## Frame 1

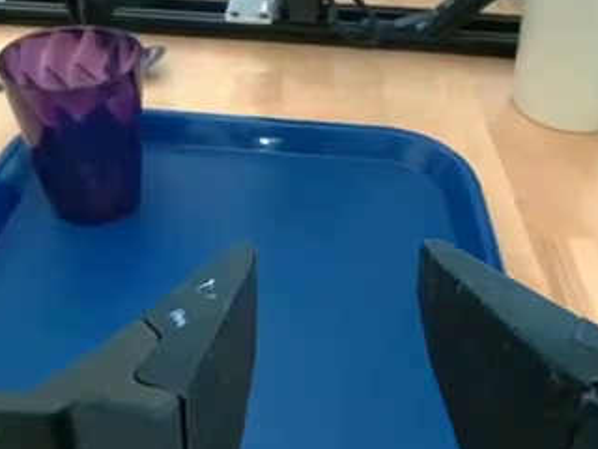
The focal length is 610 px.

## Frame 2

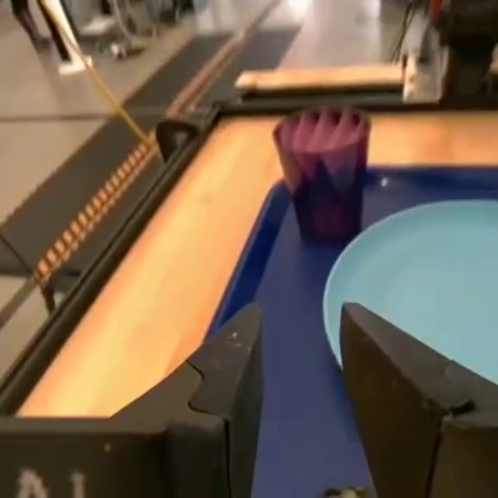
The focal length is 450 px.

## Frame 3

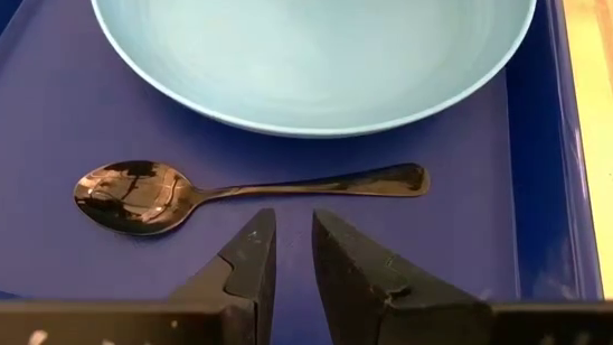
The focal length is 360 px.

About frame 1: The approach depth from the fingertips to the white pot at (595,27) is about 15 inches.
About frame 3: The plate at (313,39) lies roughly 6 inches from the fingertips.
